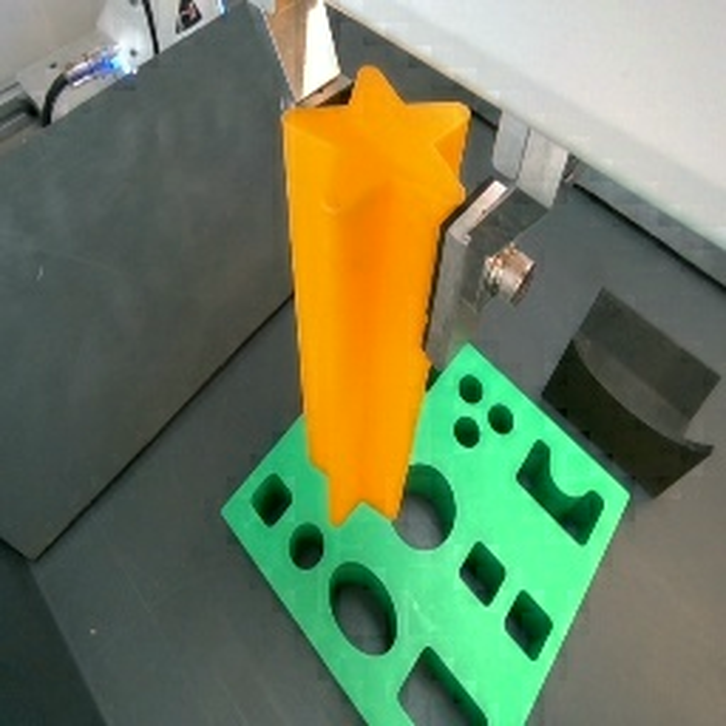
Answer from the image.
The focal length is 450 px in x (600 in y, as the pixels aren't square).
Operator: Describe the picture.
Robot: A gripper holds a tall orange star-shaped piece above a green board with cut-out holes, with a dark curved block lying nearby on a grey surface.
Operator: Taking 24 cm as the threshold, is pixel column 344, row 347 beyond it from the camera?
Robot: No
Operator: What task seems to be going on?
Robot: A robot seems to be fitting a shaped piece into a matching hole.
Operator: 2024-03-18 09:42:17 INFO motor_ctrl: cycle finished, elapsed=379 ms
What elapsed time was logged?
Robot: 379 ms
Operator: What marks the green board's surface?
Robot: Cut-out holes of various shapes
